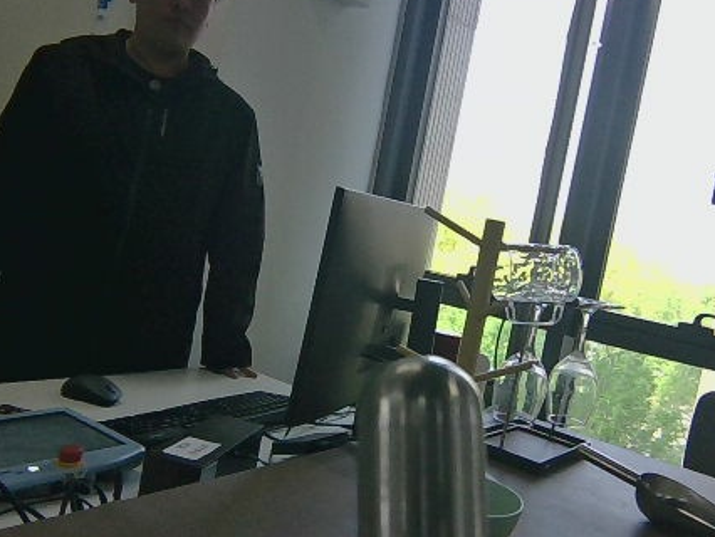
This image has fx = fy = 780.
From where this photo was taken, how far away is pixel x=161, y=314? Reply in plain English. Along the camera's viewing axis, pixel x=161, y=314 is 1.67 m out.
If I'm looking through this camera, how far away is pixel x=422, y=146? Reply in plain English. From the viewpoint of this photo, pixel x=422, y=146 is 3.20 m away.
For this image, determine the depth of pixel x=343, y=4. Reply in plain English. Pixel x=343, y=4 sits 2.82 m from the camera.
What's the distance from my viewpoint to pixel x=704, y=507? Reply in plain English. The depth of pixel x=704, y=507 is 0.95 m.
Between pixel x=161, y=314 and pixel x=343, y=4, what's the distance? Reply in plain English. As the crow flies, pixel x=161, y=314 to pixel x=343, y=4 is 1.60 m.
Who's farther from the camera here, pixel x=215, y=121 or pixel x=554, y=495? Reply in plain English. Of pixel x=215, y=121 and pixel x=554, y=495, the one with the larger depth is pixel x=215, y=121.
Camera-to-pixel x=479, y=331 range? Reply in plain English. The depth at pixel x=479, y=331 is 0.96 m.
